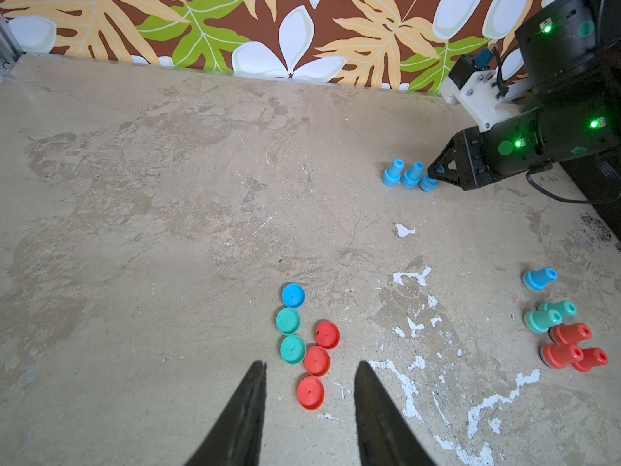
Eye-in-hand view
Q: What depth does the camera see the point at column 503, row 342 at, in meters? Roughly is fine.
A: 0.32
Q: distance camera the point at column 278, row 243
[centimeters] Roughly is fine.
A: 33
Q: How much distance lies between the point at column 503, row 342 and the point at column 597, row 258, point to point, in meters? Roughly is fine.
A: 0.27
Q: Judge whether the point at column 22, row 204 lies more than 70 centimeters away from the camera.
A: Nope
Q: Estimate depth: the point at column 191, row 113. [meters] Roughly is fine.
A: 0.42
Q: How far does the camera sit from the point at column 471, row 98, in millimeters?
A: 314
